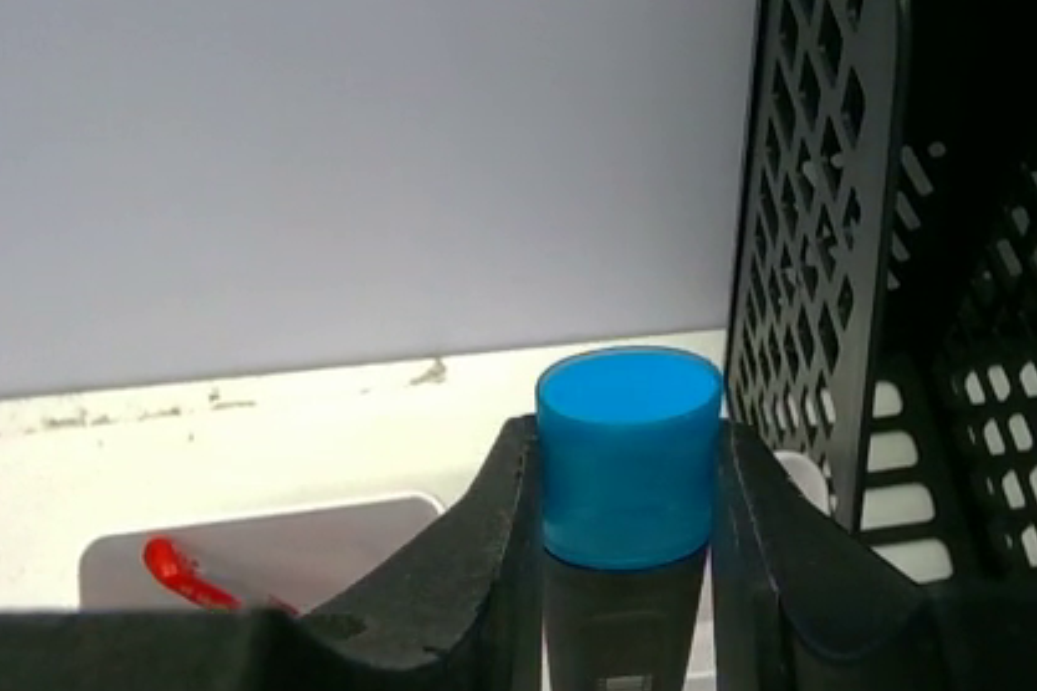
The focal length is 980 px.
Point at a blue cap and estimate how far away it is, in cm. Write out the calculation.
Pixel: (625, 418)
Edge pixels: (629, 349), (629, 567)
Size in pixels = 567 − 349 = 218 px
Real size ≈ 3.1 cm
Depth = focal length × real size / size in pixels = 980 × 3.1 / 218 = 13.9 cm
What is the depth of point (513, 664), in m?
0.090
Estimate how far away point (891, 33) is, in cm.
16.8
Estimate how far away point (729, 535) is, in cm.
10.6
